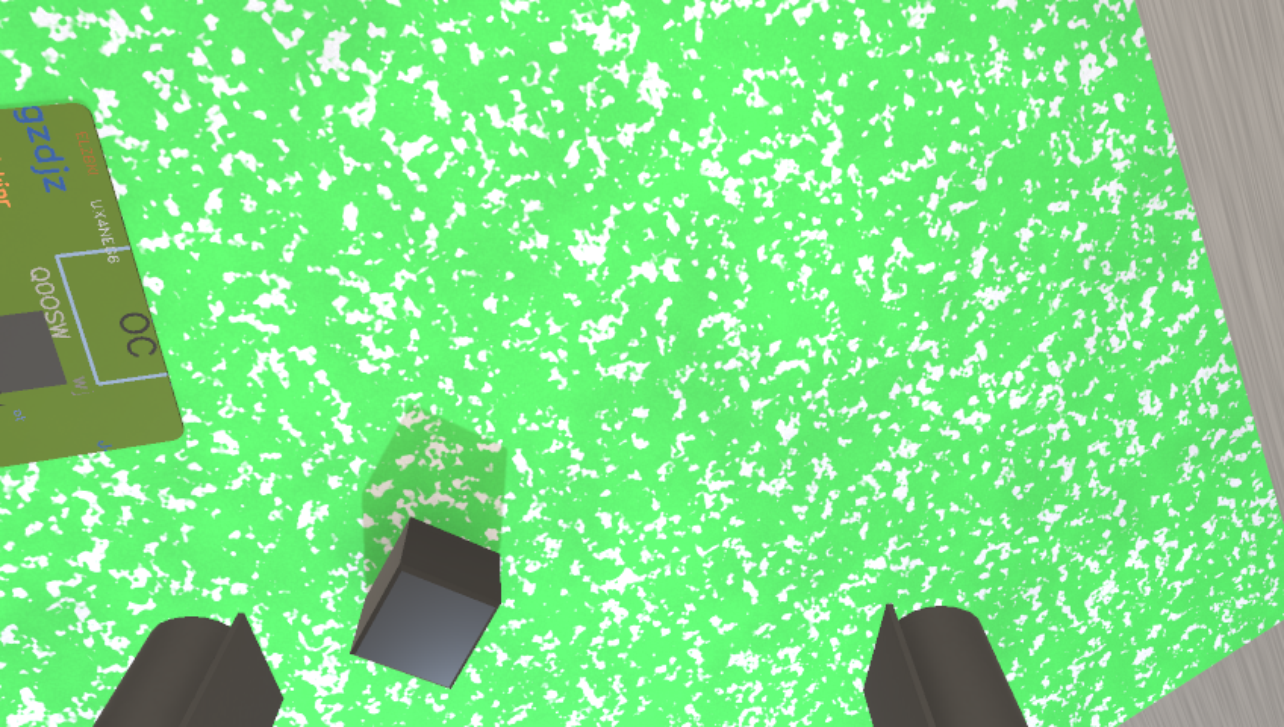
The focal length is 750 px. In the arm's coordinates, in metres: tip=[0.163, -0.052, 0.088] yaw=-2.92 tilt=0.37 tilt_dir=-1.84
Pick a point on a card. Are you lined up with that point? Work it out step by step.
Card: at (71, 300)
Where the gripper would land: (531, 410)
Gap right in the picture ~ -0.112 m
Gap up in the picture ~ 0.038 m
Picture right, in the arm's axes = (cos(yaw), sin(yaw)) = (cos(-2.92), sin(-2.92)) = (-0.976, -0.220)
Picture up, in the arm's axes = (-sin(yaw), cos(yaw)) = (0.220, -0.976)
Move = gap right * picture right + gap up * picture up = -0.112 * (-0.976, -0.220) + 0.038 * (0.220, -0.976) = (0.118, -0.012) m
Goal = tip + move = (0.163, -0.052) + (0.118, -0.012) = (0.281, -0.064) m
Length of the move = sqrt(0.118**2 + (-0.012)**2) = 0.119 m
Lined up (within 0.02 m)? 0.119 >= 0.02, so no
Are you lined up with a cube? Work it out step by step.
Cube: at (429, 605)
Where the gripper would land: (531, 410)
Gap right in the picture ~ -0.030 m
Gap up in the picture ~ -0.041 m
Picture right, in the arm's axes = (cos(yaw), sin(yaw)) = (cos(-2.92), sin(-2.92)) = (-0.976, -0.220)
Picture up, in the arm's axes = (-sin(yaw), cos(yaw)) = (0.220, -0.976)
Move = gap right * picture right + gap up * picture up = -0.030 * (-0.976, -0.220) + (-0.041) * (0.220, -0.976) = (0.020, 0.047) m
Goal = tip + move = (0.163, -0.052) + (0.020, 0.047) = (0.183, -0.005) m
Length of the move = sqrt(0.020**2 + 0.047**2) = 0.051 m
Lined up (within 0.02 m)? 0.051 >= 0.02, so no
